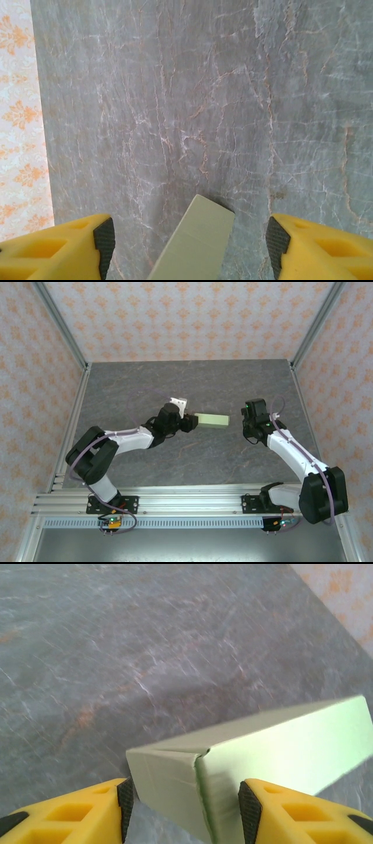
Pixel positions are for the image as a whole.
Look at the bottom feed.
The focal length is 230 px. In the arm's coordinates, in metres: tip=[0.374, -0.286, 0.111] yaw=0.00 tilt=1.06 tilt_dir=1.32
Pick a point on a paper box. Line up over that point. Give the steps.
Paper box: pixel (280, 745)
Spot straight below the gripper: (185, 790)
Error right in the picture ≈ 0.049 m
Error up in the picture ≈ 0.024 m
Picture right, in the arm's axes = (cos(yaw), sin(yaw)) = (cos(0.00), sin(0.00)) = (1.000, 0.000)
Picture up, in the arm's axes = (-sin(yaw), cos(yaw)) = (0.000, 1.000)
Move = error right × picture right + error up × picture up = 0.049 × (1.000, 0.000) + 0.024 × (0.000, 1.000) = (0.049, 0.024) m
Target = tip + move = (0.374, -0.286) + (0.049, 0.024) = (0.423, -0.262) m
Length of the move = √(0.049² + 0.024²) = 0.055 m
Lined up before moving (within 0.02 m)? 0.055 ≥ 0.02, so no
